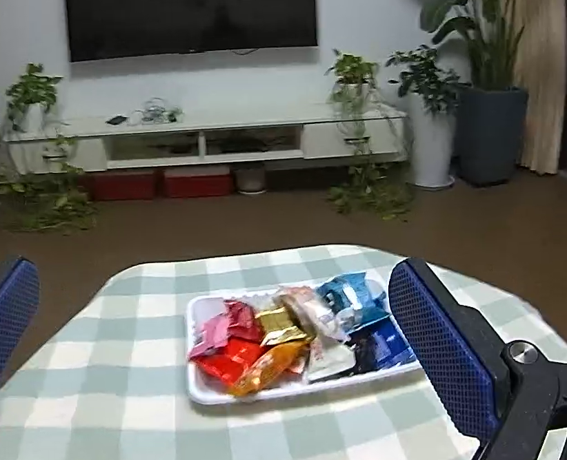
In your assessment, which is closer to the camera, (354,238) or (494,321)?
(494,321)

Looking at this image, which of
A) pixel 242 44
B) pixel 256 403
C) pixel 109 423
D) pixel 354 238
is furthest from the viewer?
pixel 242 44

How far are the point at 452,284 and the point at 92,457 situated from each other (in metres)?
0.604

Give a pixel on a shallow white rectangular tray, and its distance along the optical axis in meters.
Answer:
(219,392), 0.472 meters

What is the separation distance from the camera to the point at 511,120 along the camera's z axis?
225.3 centimetres

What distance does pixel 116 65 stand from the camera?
223.3 centimetres

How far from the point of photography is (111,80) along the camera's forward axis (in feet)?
7.428

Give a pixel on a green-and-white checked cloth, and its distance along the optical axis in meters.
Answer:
[114, 420], 0.428 meters

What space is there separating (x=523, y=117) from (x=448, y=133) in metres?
0.560

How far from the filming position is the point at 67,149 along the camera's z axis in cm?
210.8

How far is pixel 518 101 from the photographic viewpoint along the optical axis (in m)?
2.203

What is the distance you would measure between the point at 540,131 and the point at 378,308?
2.610 meters

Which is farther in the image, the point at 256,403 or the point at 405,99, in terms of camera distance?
the point at 405,99

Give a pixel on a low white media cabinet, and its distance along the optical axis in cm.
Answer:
(205, 138), 236.8 cm

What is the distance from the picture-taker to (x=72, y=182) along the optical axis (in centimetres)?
221.3

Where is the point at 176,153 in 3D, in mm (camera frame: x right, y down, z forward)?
(-602, -427, 2326)

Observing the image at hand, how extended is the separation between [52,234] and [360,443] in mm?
2038

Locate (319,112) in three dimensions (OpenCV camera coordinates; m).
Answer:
(0.206, -0.645, 2.302)

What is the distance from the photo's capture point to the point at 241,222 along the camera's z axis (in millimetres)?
2178

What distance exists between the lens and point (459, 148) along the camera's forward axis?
2462 mm
